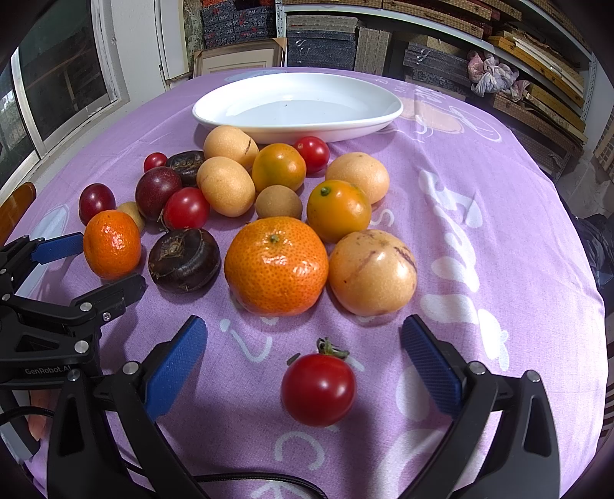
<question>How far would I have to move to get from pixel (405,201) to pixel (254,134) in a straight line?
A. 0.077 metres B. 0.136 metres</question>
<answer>B</answer>
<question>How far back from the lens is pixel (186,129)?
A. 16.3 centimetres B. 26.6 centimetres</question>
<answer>B</answer>
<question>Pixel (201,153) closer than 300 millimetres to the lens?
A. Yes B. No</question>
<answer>A</answer>
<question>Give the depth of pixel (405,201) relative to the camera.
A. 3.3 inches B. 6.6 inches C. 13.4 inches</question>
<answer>B</answer>
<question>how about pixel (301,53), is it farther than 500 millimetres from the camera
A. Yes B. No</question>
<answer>A</answer>
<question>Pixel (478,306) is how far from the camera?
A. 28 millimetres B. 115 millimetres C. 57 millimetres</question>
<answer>B</answer>
